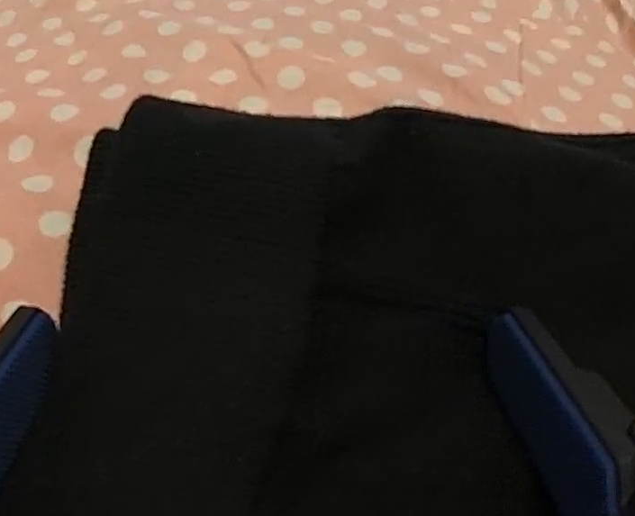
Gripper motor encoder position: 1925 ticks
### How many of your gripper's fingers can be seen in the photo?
Two of your gripper's fingers can be seen.

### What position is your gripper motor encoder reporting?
The gripper motor encoder is reporting 1925 ticks.

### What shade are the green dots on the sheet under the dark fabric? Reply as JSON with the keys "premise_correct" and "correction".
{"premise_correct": false, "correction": "The dots on the sheet are white or cream, not green."}

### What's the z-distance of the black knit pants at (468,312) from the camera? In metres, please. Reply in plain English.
Estimated at 0.111 m.

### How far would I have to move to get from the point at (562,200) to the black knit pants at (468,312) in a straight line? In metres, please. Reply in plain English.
Around 0.037 m, point to point.

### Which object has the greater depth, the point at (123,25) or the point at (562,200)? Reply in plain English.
I'd go with the point at (123,25).

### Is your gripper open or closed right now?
It is open.

